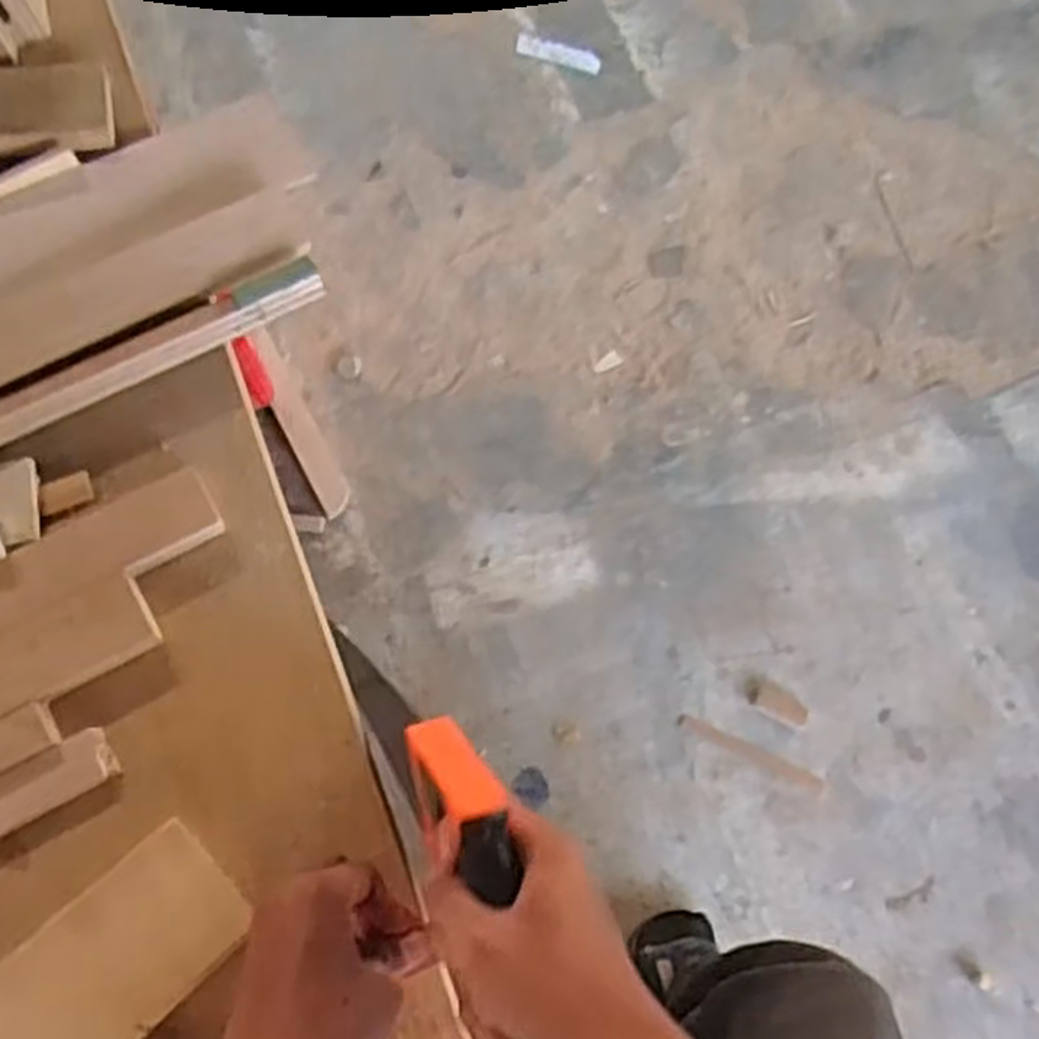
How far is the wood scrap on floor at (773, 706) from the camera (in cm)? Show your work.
Edges: (748, 685), (808, 720)
Physical size ~ 8.9 cm
Size in the image = sqrt((808 - 748)**2 + (720 - 685)**2) = 69 px
Focal length ~ 1060 px
Depth = focal length * physical size / size in the image = 1060 * 8.9 / 69 = 136.7 cm
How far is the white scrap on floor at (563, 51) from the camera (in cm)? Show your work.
Edges: (516, 42), (601, 66)
Physical size ~ 13.6 cm
Size in the image = sqrt((601 - 516)**2 + (66 - 42)**2) = 88 px
Depth = focal length * physical size / size in the image = 1060 * 13.6 / 88 = 163.8 cm
